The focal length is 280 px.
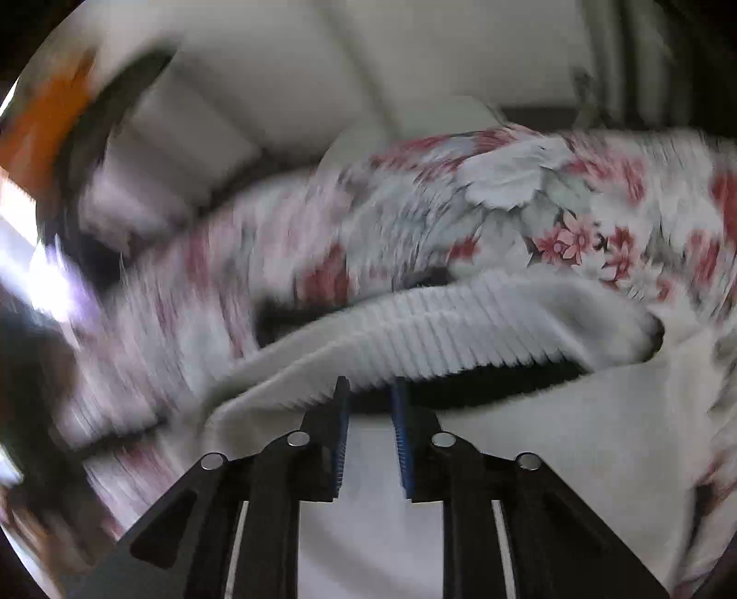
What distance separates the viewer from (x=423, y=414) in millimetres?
89

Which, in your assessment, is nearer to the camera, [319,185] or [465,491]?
[465,491]

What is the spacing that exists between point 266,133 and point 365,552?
777 millimetres

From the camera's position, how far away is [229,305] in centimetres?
25.5

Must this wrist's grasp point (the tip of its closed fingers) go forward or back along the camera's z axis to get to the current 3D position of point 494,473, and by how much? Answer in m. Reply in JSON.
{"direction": "back", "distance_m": 0.068}

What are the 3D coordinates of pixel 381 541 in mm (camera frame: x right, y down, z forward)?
(7, 139, 130)

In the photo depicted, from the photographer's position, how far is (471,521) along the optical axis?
0.150ft

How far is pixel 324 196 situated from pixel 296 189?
4.9 centimetres

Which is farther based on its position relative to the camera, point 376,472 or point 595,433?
point 376,472

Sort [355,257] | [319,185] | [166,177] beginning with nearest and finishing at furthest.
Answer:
1. [355,257]
2. [319,185]
3. [166,177]

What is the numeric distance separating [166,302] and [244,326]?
0.173 metres

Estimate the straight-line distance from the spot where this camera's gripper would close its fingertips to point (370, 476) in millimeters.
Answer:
66

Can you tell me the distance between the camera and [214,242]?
0.285 m

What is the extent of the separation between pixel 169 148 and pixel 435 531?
94.5cm

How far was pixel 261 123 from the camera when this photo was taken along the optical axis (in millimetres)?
535

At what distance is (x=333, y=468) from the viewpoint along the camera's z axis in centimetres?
7.0

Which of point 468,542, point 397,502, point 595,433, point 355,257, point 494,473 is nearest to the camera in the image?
point 468,542

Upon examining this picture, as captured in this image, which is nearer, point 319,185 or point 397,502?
point 397,502

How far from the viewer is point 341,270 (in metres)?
0.196

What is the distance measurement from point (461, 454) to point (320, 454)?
4.0 cm

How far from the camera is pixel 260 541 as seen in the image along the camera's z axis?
40 millimetres

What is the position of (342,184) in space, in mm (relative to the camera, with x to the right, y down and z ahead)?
(-24, -116, 236)

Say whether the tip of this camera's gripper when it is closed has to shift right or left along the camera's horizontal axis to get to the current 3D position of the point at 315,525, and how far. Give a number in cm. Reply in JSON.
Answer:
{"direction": "left", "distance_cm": 3.8}

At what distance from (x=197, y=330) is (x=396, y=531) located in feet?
0.910

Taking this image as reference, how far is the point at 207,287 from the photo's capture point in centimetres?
27.6

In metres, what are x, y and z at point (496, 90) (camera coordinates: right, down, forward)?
(0.260, -0.455, 0.398)

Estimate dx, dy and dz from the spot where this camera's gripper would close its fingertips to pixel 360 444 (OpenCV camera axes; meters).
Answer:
(-0.006, 0.045, 0.032)
